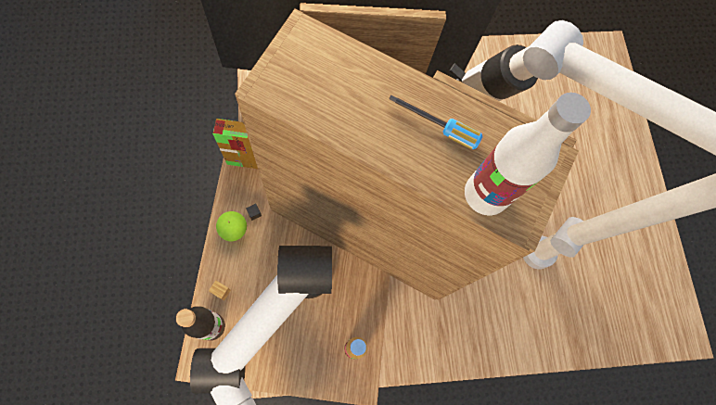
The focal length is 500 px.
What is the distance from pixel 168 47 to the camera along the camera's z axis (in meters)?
1.990

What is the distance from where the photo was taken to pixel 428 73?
1.102 metres

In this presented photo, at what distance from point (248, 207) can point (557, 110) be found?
83.3cm

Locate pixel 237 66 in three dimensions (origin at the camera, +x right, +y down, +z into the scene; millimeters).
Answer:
(-277, -313, 1148)

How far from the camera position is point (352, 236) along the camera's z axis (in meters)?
1.012

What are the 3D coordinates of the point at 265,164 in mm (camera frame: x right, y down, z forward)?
(-163, -67, 875)

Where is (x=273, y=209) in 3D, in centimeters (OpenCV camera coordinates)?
(-19.8, 1.8, 116.1)

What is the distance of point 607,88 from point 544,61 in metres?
0.090

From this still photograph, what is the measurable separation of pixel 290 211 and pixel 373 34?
45.5 centimetres

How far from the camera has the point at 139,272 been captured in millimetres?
1714

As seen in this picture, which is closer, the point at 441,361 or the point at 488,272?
the point at 488,272

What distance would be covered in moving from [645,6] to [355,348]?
83.04 inches

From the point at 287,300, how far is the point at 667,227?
38.51 inches

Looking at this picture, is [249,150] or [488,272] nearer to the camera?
[488,272]

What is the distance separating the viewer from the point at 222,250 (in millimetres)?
1138

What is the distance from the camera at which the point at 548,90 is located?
1.336 meters

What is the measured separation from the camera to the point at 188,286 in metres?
1.712

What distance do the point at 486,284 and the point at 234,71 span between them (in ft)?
4.390

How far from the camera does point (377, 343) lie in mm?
1103

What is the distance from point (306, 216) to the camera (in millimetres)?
1056
